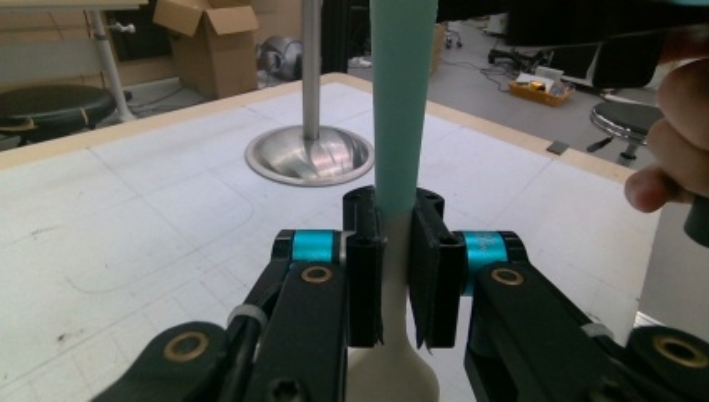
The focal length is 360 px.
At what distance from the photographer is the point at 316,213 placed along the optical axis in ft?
1.072

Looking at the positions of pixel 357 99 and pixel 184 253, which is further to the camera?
pixel 357 99

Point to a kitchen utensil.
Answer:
(393,377)

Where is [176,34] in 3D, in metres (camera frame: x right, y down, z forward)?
(-1.074, -1.002, 2.182)

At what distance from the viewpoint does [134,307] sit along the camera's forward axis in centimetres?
23.0

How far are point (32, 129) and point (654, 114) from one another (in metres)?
1.775

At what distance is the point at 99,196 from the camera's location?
32.5 cm

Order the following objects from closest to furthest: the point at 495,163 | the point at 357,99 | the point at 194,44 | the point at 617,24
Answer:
the point at 617,24 < the point at 495,163 < the point at 357,99 < the point at 194,44

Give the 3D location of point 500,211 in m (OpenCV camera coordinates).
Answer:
(0.143, 0.012, 0.351)

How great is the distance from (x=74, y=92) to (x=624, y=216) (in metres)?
1.319

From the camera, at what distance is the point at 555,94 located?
8.509 ft

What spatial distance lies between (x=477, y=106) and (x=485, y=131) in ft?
6.911

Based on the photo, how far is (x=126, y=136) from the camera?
43.5 centimetres

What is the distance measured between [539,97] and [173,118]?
2.737m

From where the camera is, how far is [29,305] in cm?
22.6

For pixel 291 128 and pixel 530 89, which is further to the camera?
pixel 530 89

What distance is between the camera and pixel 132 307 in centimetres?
23.0

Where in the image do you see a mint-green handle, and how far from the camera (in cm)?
[403, 101], 6.3 cm

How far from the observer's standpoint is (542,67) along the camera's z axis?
116.53 inches
